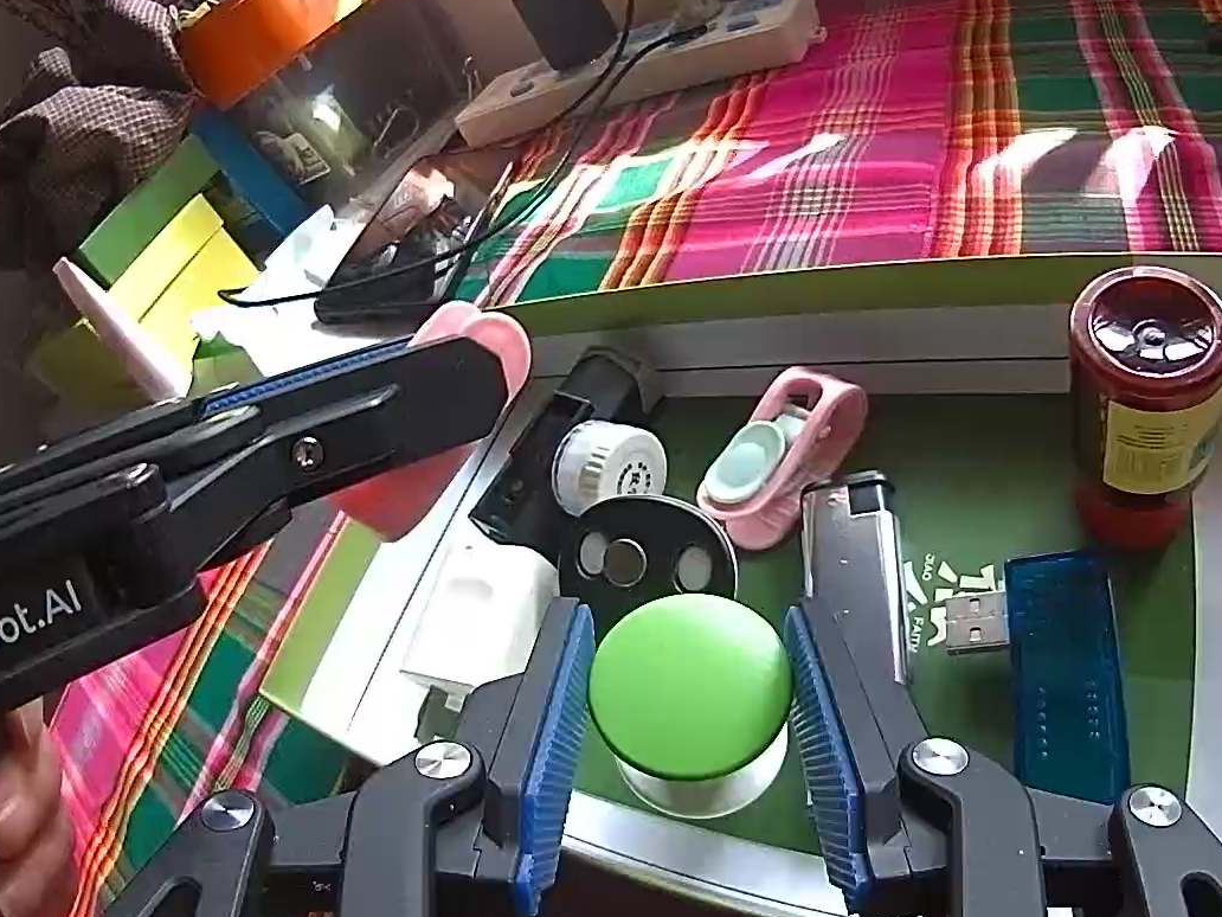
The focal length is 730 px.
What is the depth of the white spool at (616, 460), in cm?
19.0
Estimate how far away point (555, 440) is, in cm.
20.1
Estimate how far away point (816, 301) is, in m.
0.190
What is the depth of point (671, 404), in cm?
22.5
